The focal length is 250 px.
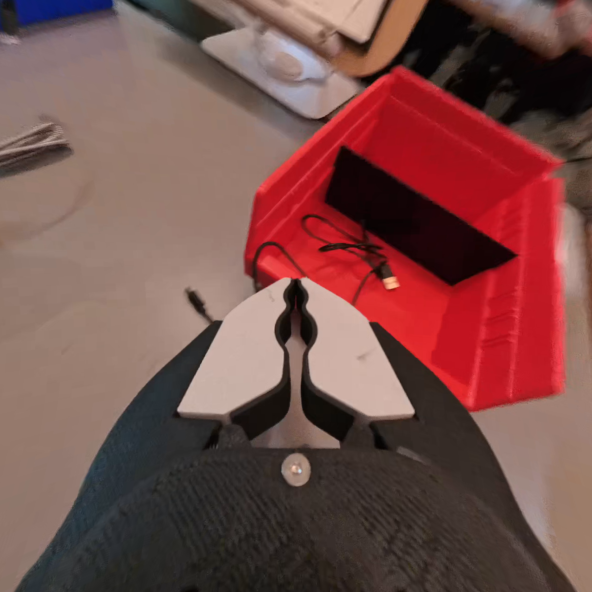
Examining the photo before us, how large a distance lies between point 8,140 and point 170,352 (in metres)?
0.244

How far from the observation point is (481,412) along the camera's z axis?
239 mm

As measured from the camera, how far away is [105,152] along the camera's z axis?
26.0 cm

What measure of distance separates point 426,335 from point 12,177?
0.420m

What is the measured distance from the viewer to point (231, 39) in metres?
0.411

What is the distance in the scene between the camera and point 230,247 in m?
0.250

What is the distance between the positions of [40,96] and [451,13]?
1.591 m

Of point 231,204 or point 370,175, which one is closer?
point 370,175

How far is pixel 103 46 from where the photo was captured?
1.086 feet

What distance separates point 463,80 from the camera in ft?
3.823

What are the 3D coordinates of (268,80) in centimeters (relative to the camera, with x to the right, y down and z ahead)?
(-4.3, -33.4, 38.6)

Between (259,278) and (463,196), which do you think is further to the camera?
(463,196)

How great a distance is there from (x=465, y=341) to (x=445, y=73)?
2.243 m

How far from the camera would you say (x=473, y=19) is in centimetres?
105.2

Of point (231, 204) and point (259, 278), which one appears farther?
point (231, 204)

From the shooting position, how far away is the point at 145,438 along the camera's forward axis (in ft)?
0.193

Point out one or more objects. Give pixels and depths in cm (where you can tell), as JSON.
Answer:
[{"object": "black divider", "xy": [416, 218], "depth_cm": 25.3}, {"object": "thin black cable", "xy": [288, 256]}, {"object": "red bin", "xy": [512, 368], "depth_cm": 17.2}]

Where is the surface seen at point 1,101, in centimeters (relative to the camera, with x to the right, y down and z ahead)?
(-30.2, -19.9, 25.4)
